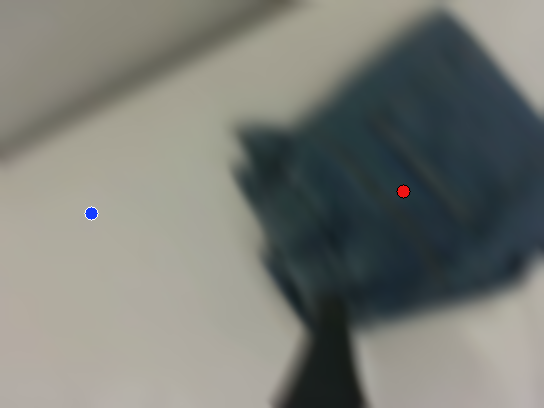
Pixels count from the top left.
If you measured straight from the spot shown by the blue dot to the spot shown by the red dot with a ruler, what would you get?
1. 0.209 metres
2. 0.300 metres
2. 0.300 metres
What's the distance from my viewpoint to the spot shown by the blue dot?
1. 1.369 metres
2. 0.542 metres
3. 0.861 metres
2. 0.542 metres
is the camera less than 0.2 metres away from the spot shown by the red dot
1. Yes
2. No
2. No
